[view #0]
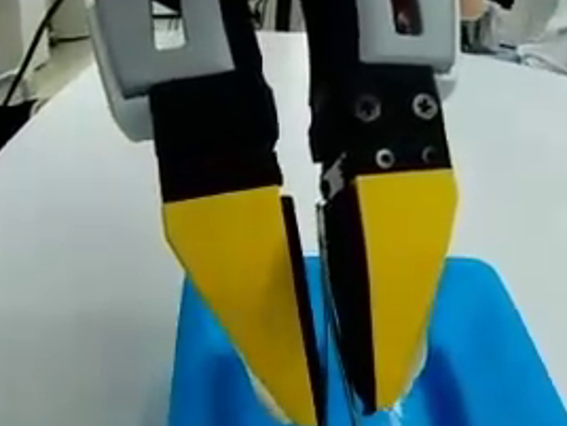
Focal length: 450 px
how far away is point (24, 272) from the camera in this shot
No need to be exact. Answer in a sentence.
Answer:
Point (24, 272) is at a depth of 9 inches.
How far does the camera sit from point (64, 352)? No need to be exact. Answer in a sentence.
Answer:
The camera is separated from point (64, 352) by 7 inches.
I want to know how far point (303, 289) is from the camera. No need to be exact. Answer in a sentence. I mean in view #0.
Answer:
Seen from the camera, point (303, 289) lies at a depth of 3 inches.
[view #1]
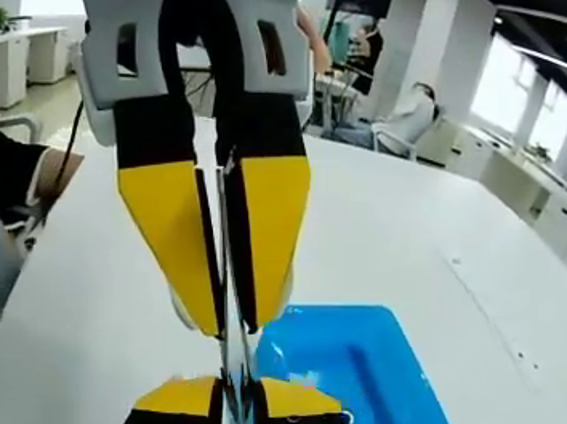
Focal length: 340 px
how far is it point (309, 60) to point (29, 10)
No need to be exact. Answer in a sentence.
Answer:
A string stretched from point (309, 60) to point (29, 10) would measure 201 inches.
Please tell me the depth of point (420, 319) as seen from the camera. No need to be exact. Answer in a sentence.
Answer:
Measured from the camera, point (420, 319) is 15 inches away.
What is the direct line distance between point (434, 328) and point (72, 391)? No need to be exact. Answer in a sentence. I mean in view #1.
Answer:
Going straight from point (434, 328) to point (72, 391) covers 15 inches.
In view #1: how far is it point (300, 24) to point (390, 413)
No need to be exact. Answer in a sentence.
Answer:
Between point (300, 24) and point (390, 413), the distance is 11 inches.
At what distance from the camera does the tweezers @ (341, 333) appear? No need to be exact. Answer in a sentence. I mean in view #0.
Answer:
The tweezers @ (341, 333) appear at a camera distance of 3 inches.
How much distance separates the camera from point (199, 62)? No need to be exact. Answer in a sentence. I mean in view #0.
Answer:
The distance between the lens and point (199, 62) is 3 inches.
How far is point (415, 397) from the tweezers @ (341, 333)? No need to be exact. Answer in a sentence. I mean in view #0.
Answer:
In the real scene, point (415, 397) and the tweezers @ (341, 333) are separated by 4 inches, point to point.
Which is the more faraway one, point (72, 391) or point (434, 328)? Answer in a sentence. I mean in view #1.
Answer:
Of point (72, 391) and point (434, 328), the camera is farther from point (434, 328).
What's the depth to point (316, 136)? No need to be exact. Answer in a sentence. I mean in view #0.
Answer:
Point (316, 136) lies at roughly 4 inches from the camera.
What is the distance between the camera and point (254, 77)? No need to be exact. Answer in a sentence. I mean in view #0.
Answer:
Seen from the camera, point (254, 77) lies at a depth of 3 inches.
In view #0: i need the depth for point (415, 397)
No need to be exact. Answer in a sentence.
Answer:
The distance between the camera and point (415, 397) comes out to 7 inches.
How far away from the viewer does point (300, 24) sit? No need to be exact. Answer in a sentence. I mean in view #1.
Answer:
From where the picture was taken, point (300, 24) is about 5 inches away.
